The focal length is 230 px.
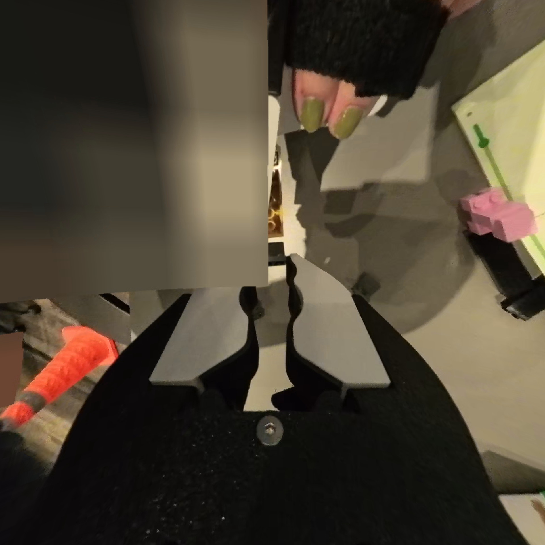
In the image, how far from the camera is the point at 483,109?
0.13 metres

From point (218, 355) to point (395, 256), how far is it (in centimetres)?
15.8

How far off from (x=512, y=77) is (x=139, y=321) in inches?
15.23

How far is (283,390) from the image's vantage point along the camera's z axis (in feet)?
0.87

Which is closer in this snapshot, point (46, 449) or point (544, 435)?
point (544, 435)

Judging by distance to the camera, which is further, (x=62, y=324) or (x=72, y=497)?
(x=62, y=324)

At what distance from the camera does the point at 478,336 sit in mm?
180

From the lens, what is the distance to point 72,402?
2.06m

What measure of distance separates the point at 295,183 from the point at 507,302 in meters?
0.17

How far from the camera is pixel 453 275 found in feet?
0.55

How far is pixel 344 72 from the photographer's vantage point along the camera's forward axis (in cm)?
7.1

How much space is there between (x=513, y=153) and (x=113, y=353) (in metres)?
1.88

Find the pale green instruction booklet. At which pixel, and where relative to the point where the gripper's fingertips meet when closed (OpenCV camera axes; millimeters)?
(507, 123), offset (134, -75, -13)

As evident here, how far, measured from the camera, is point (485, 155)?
0.14 m

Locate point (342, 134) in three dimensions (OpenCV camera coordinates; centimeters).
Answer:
(2.9, -5.8, 9.5)

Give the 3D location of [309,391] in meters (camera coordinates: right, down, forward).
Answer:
(0.012, 0.037, 0.072)

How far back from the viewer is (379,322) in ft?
0.27

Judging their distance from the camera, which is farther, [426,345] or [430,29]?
[426,345]
